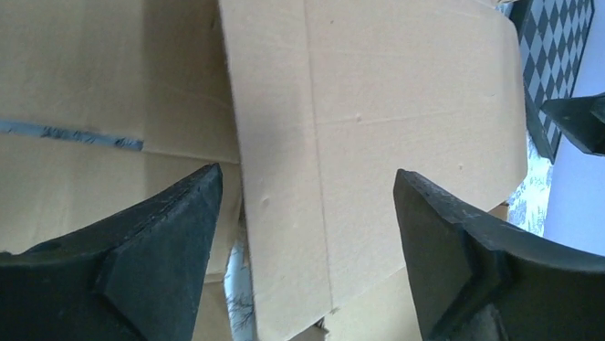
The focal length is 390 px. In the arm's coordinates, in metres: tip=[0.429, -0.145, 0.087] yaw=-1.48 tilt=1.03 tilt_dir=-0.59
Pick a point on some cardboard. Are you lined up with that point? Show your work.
Cardboard: at (372, 47)
Going straight down, the gripper lands at: (276, 171)
Gap right in the image ≈ 0.081 m
Gap up in the image ≈ 0.053 m
Image right, in the arm's axes = (cos(yaw), sin(yaw)) = (cos(-1.48), sin(-1.48)) = (0.091, -0.996)
Image up, in the arm's axes = (-sin(yaw), cos(yaw)) = (0.996, 0.091)
Move = gap right × image right + gap up × image up = 0.081 × (0.091, -0.996) + 0.053 × (0.996, 0.091) = (0.060, -0.076) m
New position = tip + move = (0.429, -0.145) + (0.060, -0.076) = (0.489, -0.221) m
Distance to move = √(0.060² + (-0.076)²) = 0.097 m
Lined up (within 0.02 m)? 0.097 ≥ 0.02, so no
